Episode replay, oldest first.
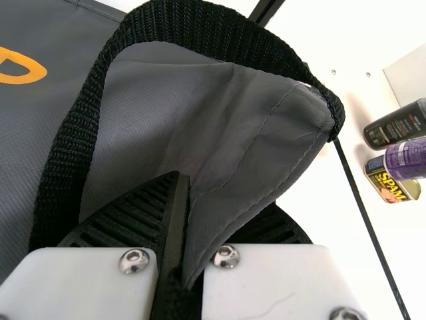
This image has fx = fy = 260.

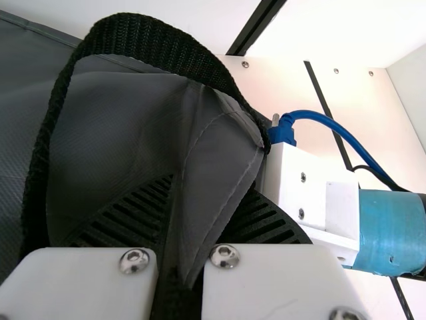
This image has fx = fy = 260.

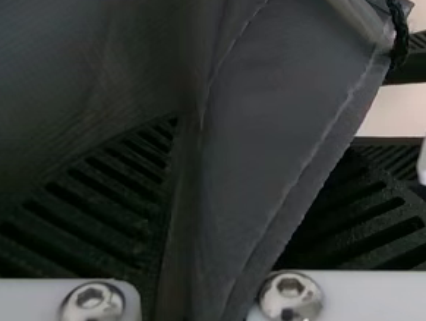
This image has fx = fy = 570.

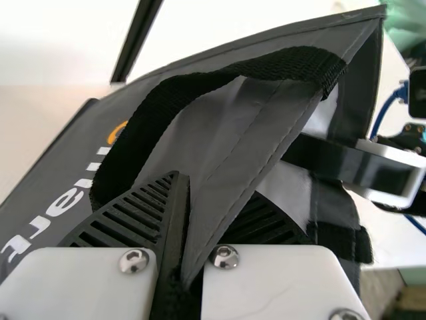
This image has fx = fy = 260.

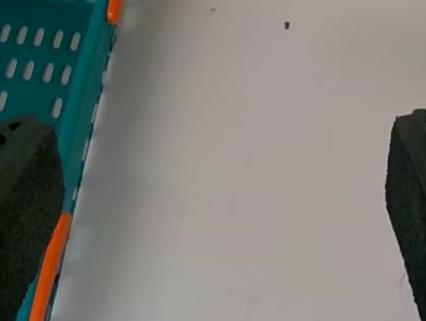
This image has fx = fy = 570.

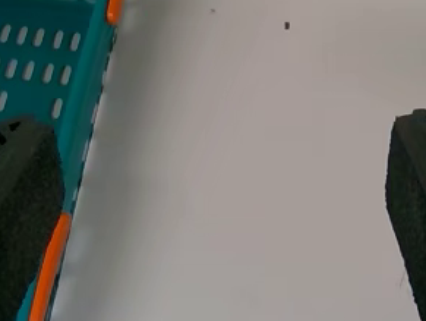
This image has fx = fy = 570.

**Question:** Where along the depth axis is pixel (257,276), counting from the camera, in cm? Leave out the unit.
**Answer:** 37.3

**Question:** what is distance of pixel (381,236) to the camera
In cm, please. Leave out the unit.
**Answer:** 37.3

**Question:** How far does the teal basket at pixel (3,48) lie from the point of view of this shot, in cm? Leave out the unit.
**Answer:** 53.4

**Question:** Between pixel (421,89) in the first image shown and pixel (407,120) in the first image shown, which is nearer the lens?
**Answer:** pixel (407,120) in the first image shown

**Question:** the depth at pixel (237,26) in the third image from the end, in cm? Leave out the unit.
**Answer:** 61.3

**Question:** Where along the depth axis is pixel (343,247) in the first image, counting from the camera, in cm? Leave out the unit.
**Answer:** 41.8

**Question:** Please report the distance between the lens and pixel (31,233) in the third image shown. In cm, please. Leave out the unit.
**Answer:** 9.1

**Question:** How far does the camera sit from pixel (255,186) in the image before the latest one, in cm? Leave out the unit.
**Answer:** 38.5

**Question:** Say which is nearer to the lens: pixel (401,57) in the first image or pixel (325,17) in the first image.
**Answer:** pixel (325,17) in the first image

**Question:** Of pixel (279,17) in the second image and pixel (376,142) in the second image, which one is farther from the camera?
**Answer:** pixel (376,142) in the second image

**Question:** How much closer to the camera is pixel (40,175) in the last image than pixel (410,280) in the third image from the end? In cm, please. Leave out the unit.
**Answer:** 192.6

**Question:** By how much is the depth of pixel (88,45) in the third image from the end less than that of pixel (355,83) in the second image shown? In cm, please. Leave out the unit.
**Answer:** 12.6

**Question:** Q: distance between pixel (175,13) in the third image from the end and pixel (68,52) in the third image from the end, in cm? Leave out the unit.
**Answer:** 21.2

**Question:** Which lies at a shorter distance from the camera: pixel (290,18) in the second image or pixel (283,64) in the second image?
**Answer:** pixel (290,18) in the second image

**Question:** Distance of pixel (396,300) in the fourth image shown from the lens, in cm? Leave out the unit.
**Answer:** 195.0

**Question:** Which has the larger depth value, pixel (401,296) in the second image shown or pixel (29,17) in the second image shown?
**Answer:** pixel (401,296) in the second image shown

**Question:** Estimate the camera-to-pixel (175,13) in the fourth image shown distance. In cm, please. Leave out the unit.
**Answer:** 49.4

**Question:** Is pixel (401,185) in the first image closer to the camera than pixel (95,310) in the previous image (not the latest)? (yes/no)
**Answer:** No

